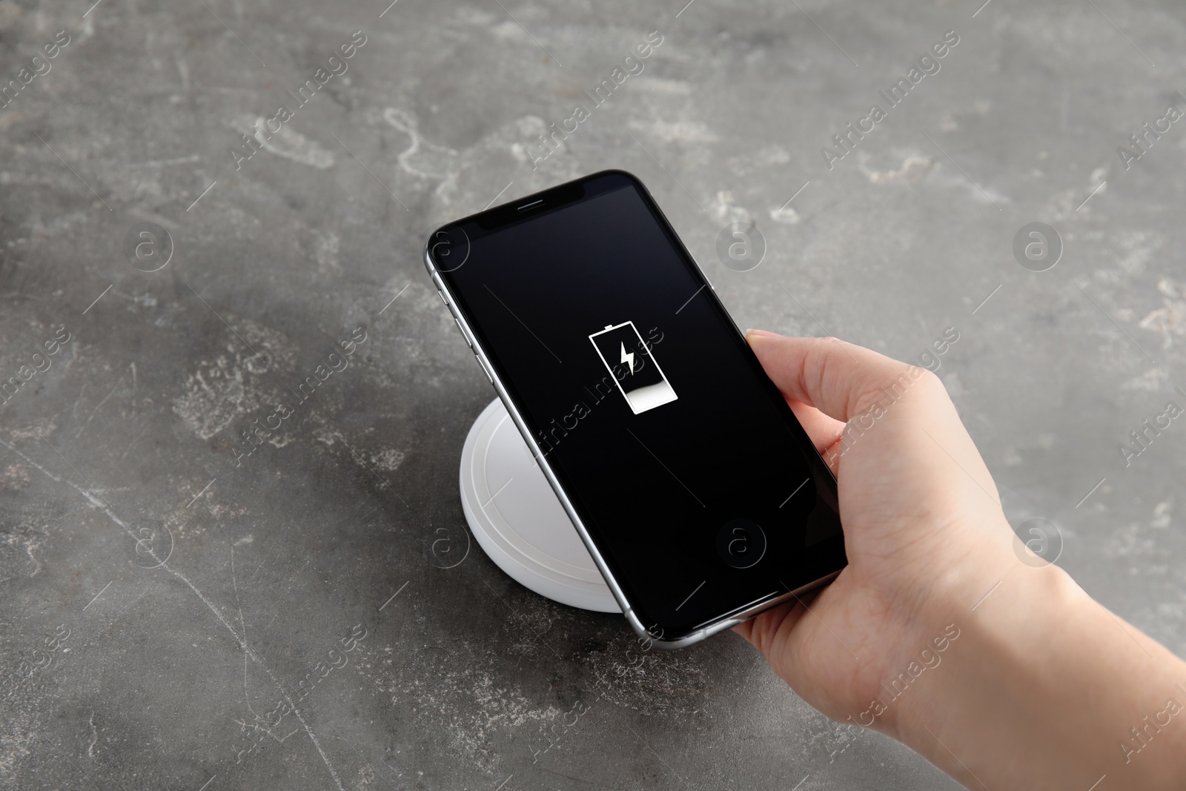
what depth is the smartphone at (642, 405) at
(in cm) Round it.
29 cm.
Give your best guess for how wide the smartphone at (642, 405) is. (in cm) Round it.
7 cm.
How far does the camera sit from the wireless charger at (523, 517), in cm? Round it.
31 cm.
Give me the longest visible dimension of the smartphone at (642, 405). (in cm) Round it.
14 cm.
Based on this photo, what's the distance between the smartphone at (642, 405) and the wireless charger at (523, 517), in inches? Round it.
2 in.
